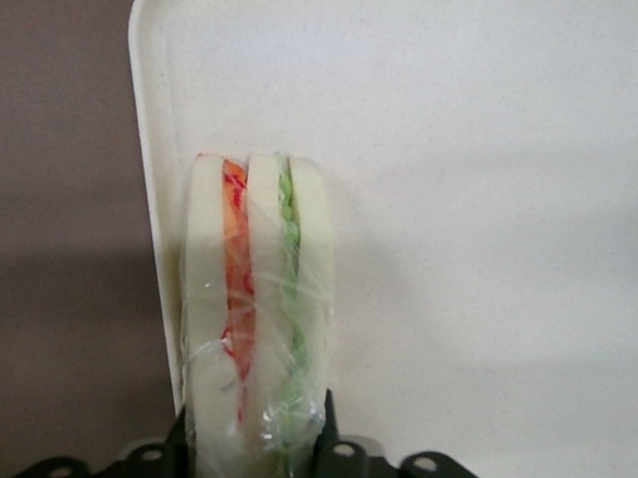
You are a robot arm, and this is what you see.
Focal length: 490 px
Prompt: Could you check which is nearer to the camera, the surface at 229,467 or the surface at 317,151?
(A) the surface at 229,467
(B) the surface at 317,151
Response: A

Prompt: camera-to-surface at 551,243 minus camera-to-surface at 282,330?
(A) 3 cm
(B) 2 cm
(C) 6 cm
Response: C

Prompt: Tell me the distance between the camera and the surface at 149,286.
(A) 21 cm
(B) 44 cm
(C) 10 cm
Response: A

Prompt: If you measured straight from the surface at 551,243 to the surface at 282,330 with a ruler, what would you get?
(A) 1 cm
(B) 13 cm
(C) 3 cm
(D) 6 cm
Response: B

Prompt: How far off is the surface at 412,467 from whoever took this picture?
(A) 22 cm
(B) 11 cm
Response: B

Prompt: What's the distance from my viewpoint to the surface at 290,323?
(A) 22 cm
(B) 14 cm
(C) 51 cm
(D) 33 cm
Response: B

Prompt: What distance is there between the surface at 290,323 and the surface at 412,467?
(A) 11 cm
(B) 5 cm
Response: B

